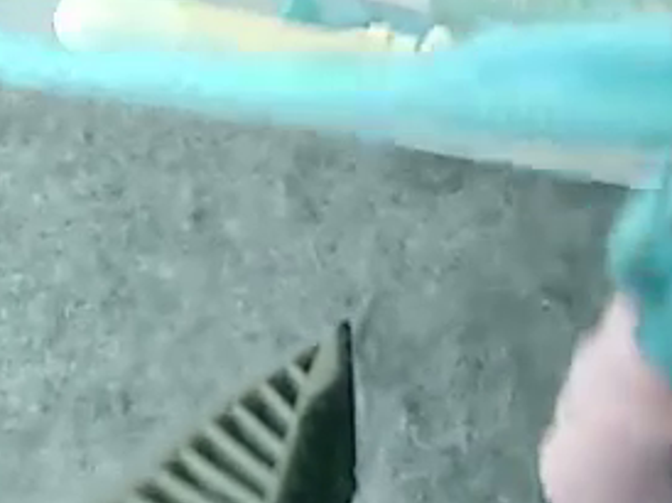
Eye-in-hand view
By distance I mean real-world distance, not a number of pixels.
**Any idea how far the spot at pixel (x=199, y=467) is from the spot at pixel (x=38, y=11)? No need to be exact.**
About 194 mm.

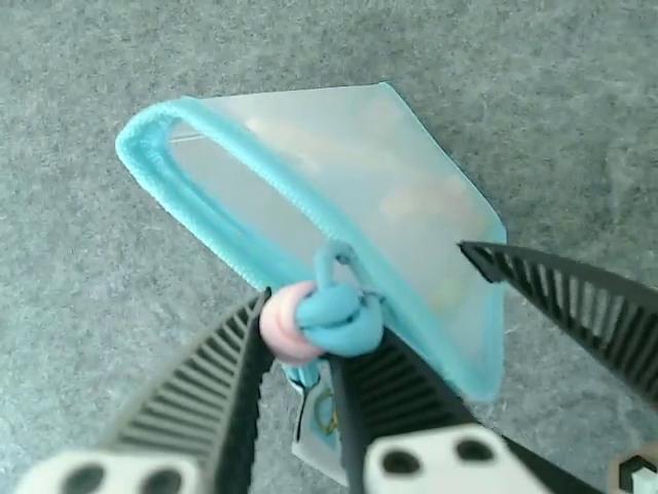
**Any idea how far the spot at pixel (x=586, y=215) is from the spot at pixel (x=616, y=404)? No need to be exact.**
About 116 mm.

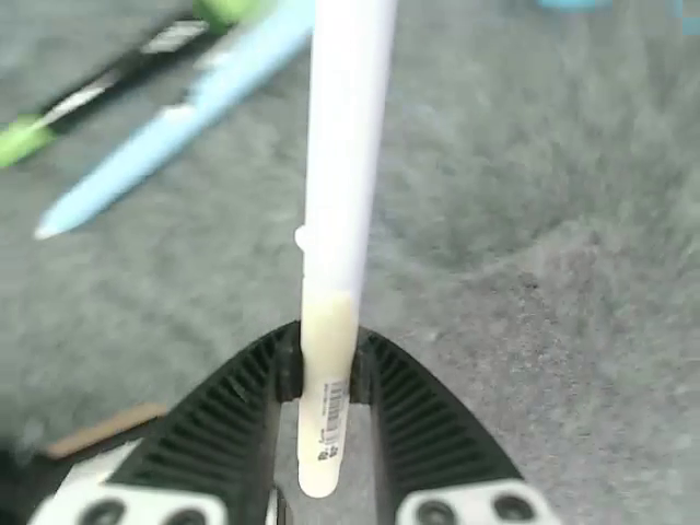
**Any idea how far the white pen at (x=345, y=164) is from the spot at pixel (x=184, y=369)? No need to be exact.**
About 152 mm.

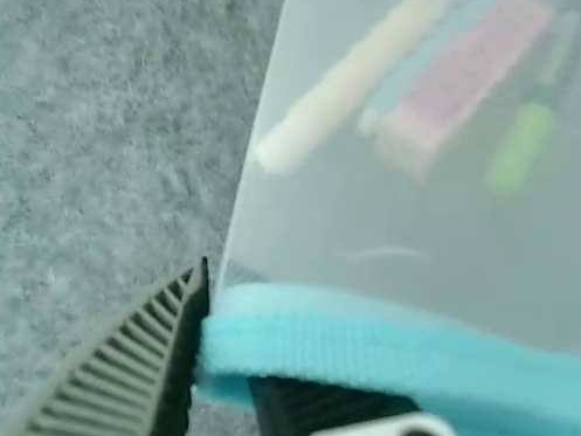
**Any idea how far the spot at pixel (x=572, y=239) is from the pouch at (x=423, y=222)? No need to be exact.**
About 43 mm.

